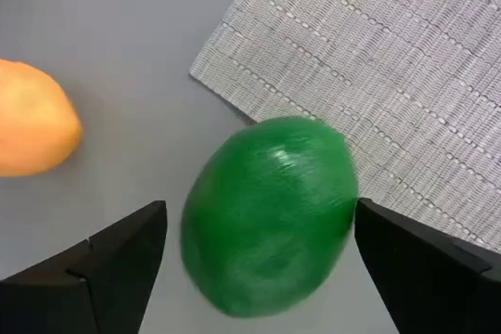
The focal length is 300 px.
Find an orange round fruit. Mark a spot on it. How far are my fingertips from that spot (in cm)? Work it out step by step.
Where the fingertips would meet: at (267, 216), depth ≈ 10.9 cm
Orange round fruit: at (12, 125), depth ≈ 13.1 cm
Forward = object depth - fingertip depth = 13.1 - 10.9 = 2.2 cm
Right of the fingertips ≈ -10.9 cm
Down from the fingertips ≈ -3.6 cm
Total distance = √(forward² + right² + down²) = √(2.2² + (-10.9)² + (-3.6)²) = 11.7 cm
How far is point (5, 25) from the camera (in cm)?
17.4
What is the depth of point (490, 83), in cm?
14.1
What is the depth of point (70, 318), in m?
0.054
